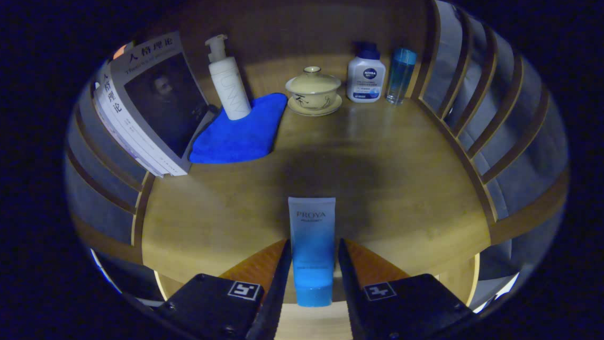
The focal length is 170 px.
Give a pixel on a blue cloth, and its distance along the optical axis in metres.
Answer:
(235, 134), 0.232 metres

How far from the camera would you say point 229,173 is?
210 millimetres

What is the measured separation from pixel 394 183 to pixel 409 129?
123 millimetres

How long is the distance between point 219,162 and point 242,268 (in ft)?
0.575

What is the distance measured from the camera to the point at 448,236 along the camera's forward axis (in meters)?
0.120

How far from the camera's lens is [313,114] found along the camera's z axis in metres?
0.247

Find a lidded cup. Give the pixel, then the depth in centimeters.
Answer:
(313, 92), 20.7 centimeters

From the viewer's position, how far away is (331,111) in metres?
0.247

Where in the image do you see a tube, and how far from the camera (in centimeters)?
(312, 245), 11.4 centimeters

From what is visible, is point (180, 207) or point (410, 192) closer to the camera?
point (410, 192)

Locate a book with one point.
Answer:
[150, 103]

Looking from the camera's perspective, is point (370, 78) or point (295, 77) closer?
point (370, 78)

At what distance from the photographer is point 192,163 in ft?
0.763

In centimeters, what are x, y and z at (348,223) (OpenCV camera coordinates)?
(4.5, 6.0, 15.5)

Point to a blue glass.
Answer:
(400, 75)

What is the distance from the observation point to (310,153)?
21.4 cm

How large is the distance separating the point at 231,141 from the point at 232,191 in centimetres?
8.3

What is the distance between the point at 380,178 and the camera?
0.179 meters

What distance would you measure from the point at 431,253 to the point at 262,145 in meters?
0.249

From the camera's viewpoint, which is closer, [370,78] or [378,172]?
[378,172]

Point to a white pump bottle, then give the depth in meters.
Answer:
[228, 84], 0.210 meters

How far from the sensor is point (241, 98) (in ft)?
0.797

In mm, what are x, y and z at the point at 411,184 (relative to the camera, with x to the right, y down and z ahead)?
(126, 18, 169)
